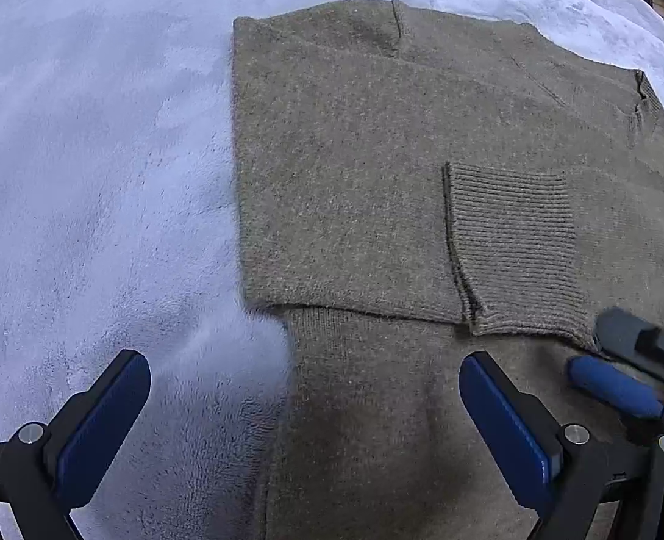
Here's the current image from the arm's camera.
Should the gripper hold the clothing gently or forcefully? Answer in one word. Gently
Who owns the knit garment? The photo can't tell me that.
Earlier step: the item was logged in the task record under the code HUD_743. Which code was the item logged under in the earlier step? HUD_743
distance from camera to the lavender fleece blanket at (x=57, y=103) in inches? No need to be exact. 5 inches
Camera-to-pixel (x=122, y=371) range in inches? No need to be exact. 4 inches
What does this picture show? A brownish-grey knit garment, partly folded, lies on a pale bluish-lavender fuzzy fabric, with dark gripper fingers with blue pads in view.
